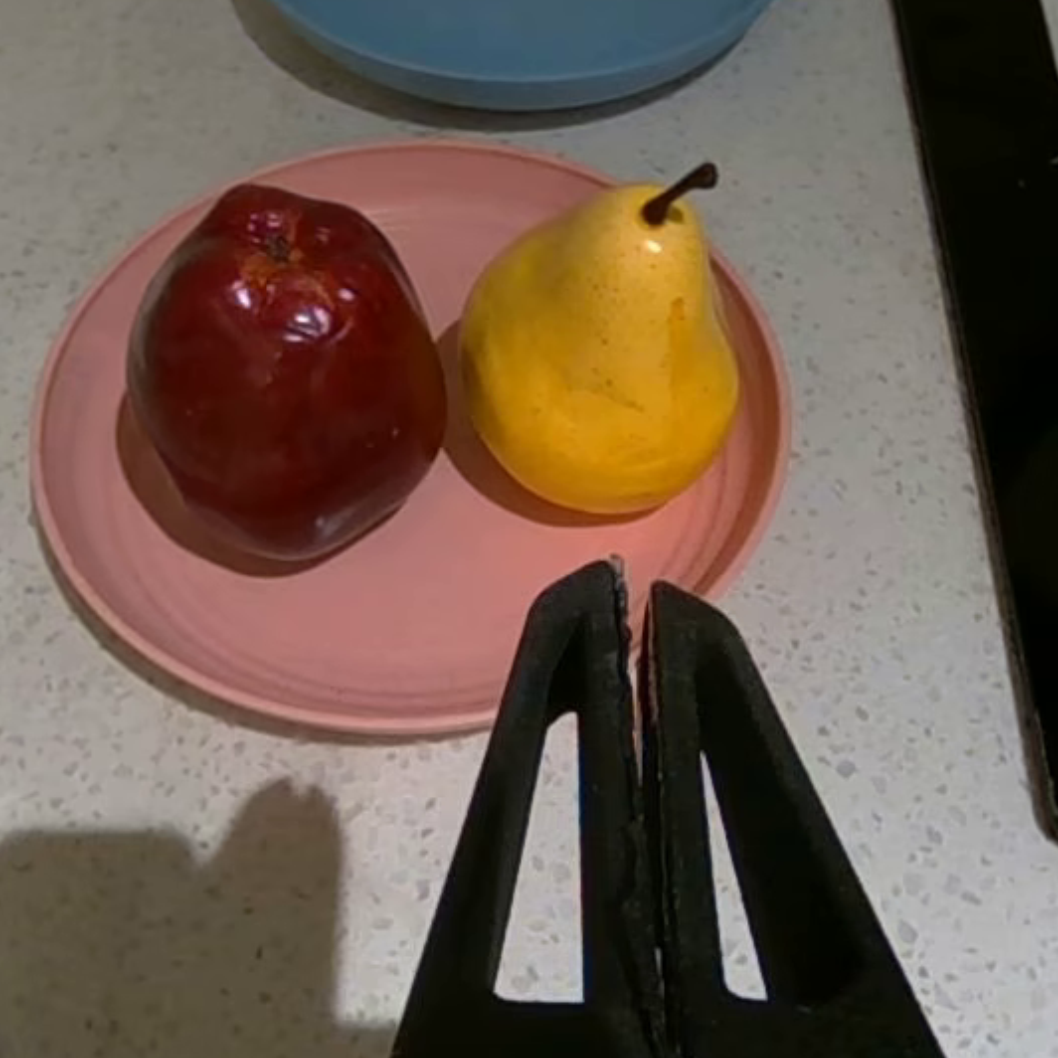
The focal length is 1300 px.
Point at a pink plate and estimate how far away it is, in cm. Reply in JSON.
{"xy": [360, 641], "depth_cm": 31.5}
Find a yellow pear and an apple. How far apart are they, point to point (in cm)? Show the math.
Yellow pear: pixel (599, 362), depth ~ 28.8 cm
Apple: pixel (281, 352), depth ~ 26.7 cm
Difference in the image plane ~ 6.7 cm
Depth difference = 28.8 - 26.7 = 2.1 cm
Distance = sqrt(difference in the image plane**2 + depth difference**2) = sqrt(6.7**2 + 2.1**2) = 7.0 cm
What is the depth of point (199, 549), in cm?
32.3
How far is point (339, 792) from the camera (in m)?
0.302
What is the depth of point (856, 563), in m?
0.342
